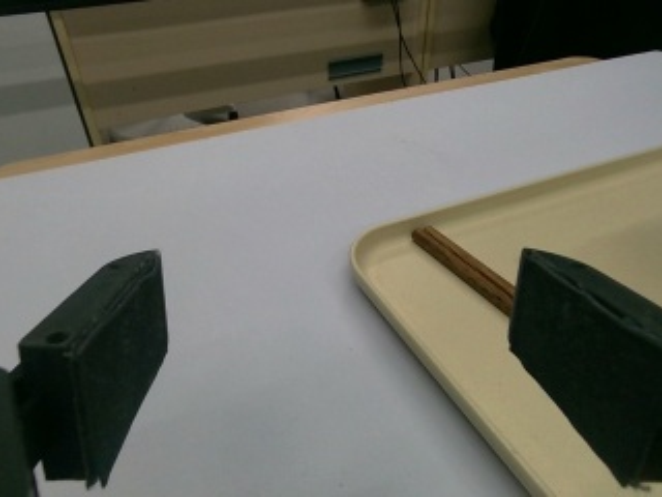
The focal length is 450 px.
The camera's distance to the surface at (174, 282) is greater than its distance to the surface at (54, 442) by 174 mm.
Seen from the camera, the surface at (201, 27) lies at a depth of 1290 mm.
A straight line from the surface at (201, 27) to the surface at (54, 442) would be 1443 mm long.
